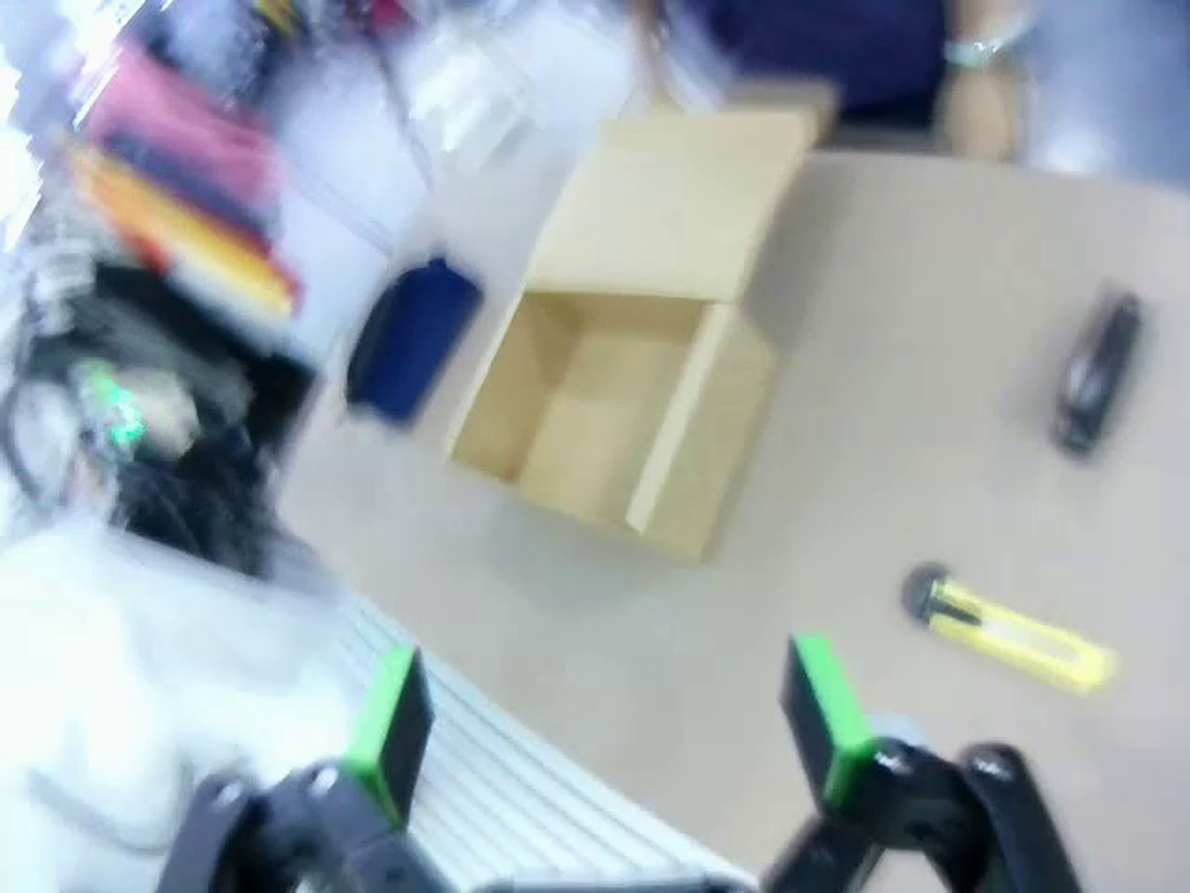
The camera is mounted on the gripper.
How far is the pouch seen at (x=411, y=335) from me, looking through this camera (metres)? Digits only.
0.779
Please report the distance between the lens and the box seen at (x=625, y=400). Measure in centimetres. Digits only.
61.1
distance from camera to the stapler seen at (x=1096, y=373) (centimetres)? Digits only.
32.7
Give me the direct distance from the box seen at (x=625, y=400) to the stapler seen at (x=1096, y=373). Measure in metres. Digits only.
0.396
